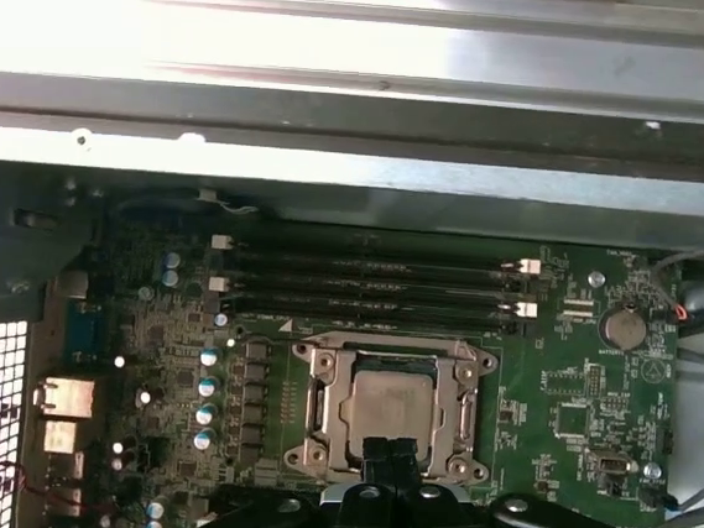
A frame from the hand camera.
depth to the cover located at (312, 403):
9.5 inches
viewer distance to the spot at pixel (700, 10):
10.9 inches
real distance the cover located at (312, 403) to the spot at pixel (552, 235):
5.5 inches
